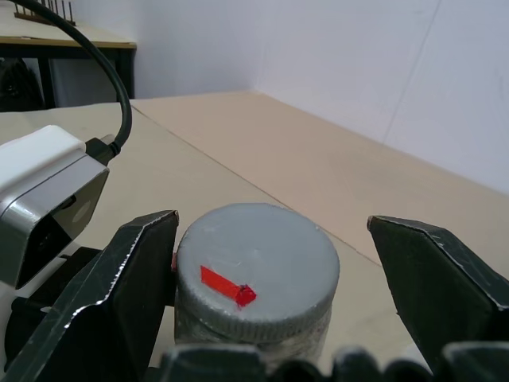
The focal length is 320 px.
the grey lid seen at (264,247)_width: 4.1 cm
